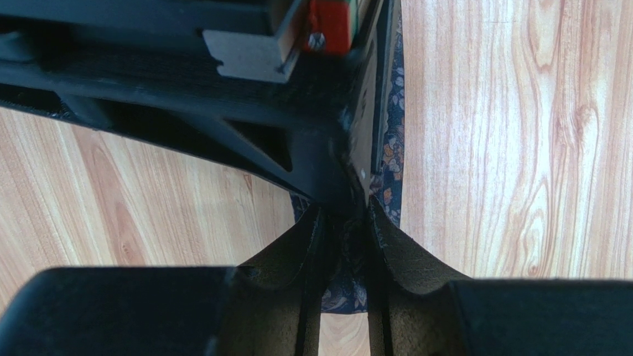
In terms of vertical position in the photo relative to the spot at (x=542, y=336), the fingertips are further up.
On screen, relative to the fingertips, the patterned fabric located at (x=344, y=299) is lower.
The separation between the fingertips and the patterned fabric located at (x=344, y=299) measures 3.7 cm.
